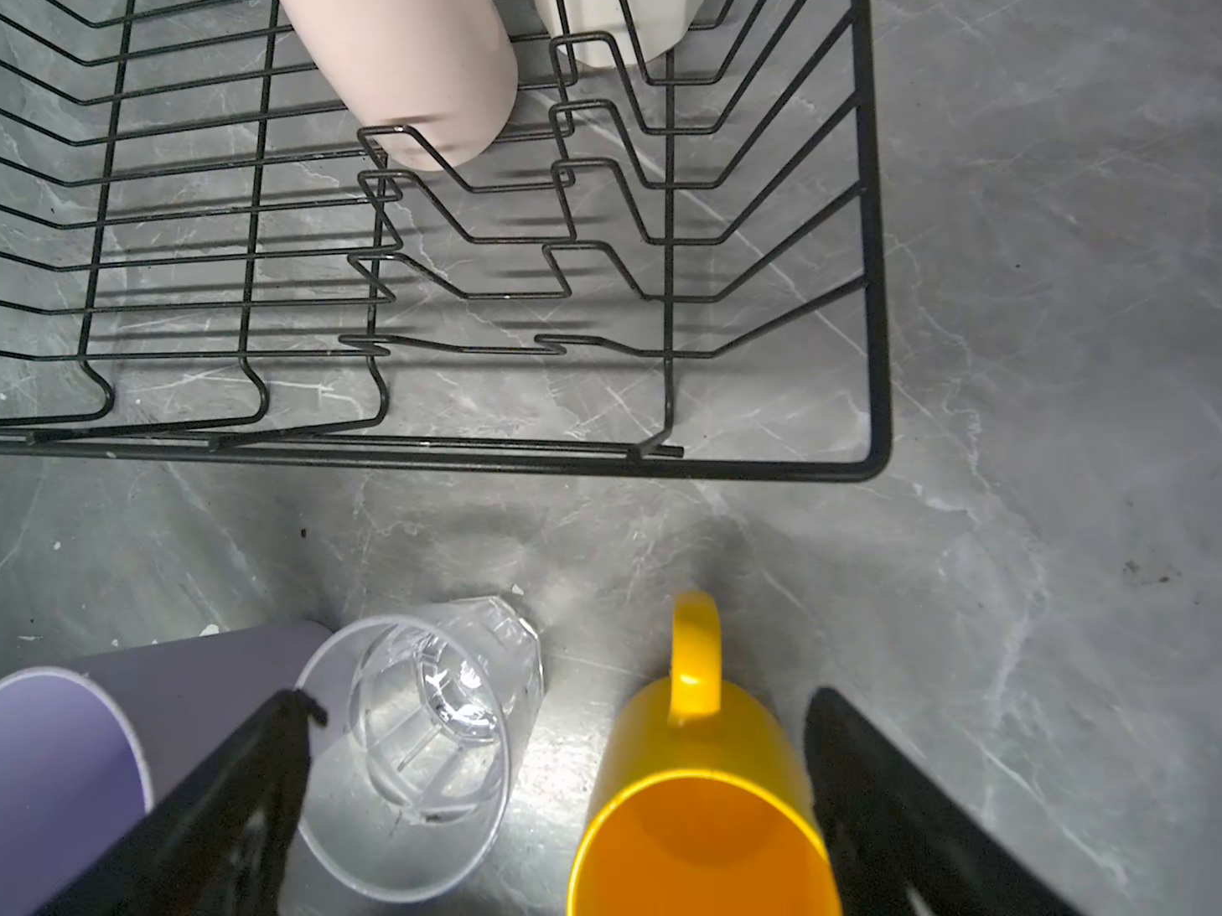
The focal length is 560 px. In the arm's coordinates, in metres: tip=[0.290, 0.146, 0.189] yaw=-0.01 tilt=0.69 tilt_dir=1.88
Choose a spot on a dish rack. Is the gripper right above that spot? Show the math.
Dish rack: pixel (102, 247)
Where the gripper would land: (640, 580)
Gap right in the picture ≈ -0.335 m
Gap up in the picture ≈ 0.188 m
Picture right, in the arm's axes = (cos(yaw), sin(yaw)) = (cos(-0.01), sin(-0.01)) = (1.000, -0.010)
Picture up, in the arm's axes = (-sin(yaw), cos(yaw)) = (0.010, 1.000)
Move = gap right · picture right + gap up · picture up = -0.335 · (1.000, -0.010) + 0.188 · (0.010, 1.000) = (-0.333, 0.191) m
Target = tip + move = (0.290, 0.146) + (-0.333, 0.191) = (-0.043, 0.337) m
Length of the move = √((-0.333)² + 0.191²) = 0.384 m
Lined up (within 0.02 m)? 0.384 ≥ 0.02, so no
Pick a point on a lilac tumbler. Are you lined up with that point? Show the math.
Lilac tumbler: pixel (74, 742)
Where the gripper would land: (640, 580)
Gap right in the picture ≈ -0.202 m
Gap up in the picture ≈ -0.047 m
Picture right, in the arm's axes = (cos(yaw), sin(yaw)) = (cos(-0.01), sin(-0.01)) = (1.000, -0.010)
Picture up, in the arm's axes = (-sin(yaw), cos(yaw)) = (0.010, 1.000)
Move = gap right · picture right + gap up · picture up = -0.202 · (1.000, -0.010) + (-0.047) · (0.010, 1.000) = (-0.202, -0.045) m
Target = tip + move = (0.290, 0.146) + (-0.202, -0.045) = (0.088, 0.101) m
Length of the move = √((-0.202)² + (-0.045)²) = 0.207 m
Lined up (within 0.02 m)? 0.207 ≥ 0.02, so no
